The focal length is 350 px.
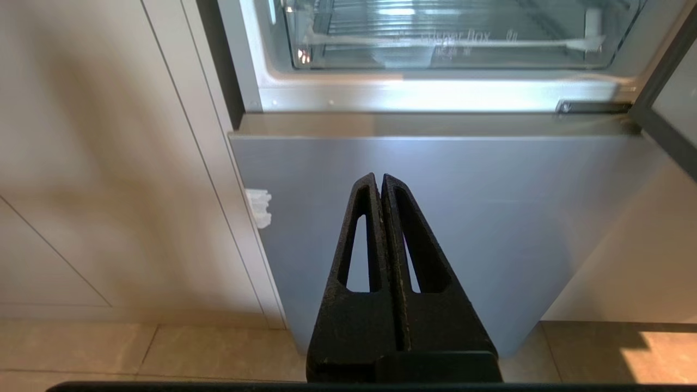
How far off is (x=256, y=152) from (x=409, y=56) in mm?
254

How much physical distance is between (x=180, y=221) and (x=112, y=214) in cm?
14.2

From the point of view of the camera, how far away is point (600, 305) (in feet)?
2.96

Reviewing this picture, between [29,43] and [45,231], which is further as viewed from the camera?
[45,231]

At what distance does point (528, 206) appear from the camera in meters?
0.55

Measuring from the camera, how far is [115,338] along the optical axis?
1071mm

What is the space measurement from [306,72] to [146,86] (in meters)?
0.25

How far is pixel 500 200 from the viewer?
542mm

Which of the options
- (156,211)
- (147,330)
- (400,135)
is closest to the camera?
(400,135)

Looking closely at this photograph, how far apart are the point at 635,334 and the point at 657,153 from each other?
31.96 inches

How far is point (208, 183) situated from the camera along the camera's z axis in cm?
66.2

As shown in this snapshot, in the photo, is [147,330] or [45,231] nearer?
[45,231]

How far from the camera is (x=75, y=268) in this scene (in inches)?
35.55

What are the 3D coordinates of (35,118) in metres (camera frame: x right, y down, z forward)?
(-0.515, -0.128, 0.575)

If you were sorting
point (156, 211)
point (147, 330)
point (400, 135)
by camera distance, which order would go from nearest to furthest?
point (400, 135)
point (156, 211)
point (147, 330)

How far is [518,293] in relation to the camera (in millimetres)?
736

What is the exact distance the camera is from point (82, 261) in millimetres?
876

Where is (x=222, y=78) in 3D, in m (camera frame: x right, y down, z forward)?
(-0.187, -0.176, 0.523)

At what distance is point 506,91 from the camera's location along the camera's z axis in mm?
485

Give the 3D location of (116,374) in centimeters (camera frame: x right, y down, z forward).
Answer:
(-65.9, 50.5, 99.1)

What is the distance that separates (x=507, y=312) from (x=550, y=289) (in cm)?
11.5

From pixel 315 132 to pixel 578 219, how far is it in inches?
17.63
